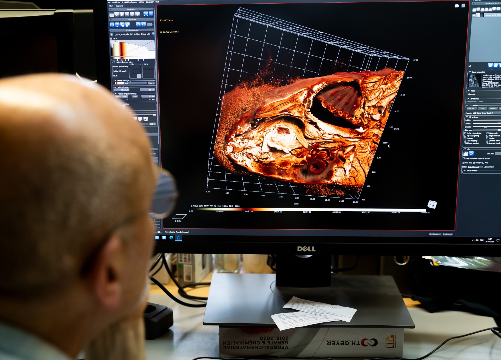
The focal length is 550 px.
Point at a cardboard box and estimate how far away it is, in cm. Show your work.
Pixel: (193, 267)
Edges: (177, 276), (212, 258)
Size in the image = √((212 - 177)² + (276 - 258)²) = 39 px
Physical size ≈ 7.9 cm
Distance = focal length × physical size / size in the image = 550 × 7.9 / 39 = 111.4 cm
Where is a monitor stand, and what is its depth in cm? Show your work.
Pixel: (305, 274)
Edges: (209, 293), (400, 296)
Size in the image = √((400 - 209)² + (296 - 293)²) = 191 px
Physical size ≈ 32.8 cm
Distance = focal length × physical size / size in the image = 550 × 32.8 / 191 = 94.5 cm
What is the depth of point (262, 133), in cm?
90.8
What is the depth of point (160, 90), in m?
0.902
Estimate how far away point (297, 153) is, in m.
0.909
